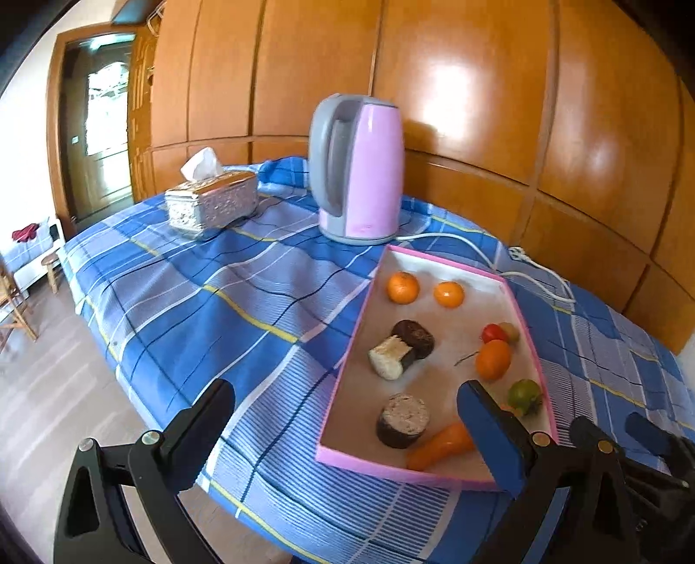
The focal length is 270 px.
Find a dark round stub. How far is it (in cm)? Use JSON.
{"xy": [406, 329], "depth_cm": 24.0}
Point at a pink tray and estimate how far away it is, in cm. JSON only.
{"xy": [348, 443], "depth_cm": 17.0}
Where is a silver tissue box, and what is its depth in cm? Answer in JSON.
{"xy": [201, 208], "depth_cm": 39.1}
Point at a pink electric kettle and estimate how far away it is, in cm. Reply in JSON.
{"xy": [355, 136], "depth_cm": 32.9}
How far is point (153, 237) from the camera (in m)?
0.432
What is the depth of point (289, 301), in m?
0.287
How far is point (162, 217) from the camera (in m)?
0.518
